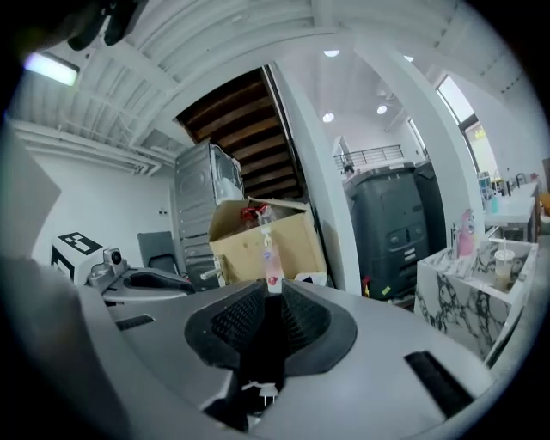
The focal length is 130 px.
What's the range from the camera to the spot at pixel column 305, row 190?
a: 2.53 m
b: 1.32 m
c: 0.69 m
a
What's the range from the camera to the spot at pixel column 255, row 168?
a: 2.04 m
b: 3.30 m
a
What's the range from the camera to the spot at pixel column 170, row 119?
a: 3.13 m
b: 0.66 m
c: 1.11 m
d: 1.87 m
c
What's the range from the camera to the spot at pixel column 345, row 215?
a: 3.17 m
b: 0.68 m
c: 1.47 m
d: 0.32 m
b
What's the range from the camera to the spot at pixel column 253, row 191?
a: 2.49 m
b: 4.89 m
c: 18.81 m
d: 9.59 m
a
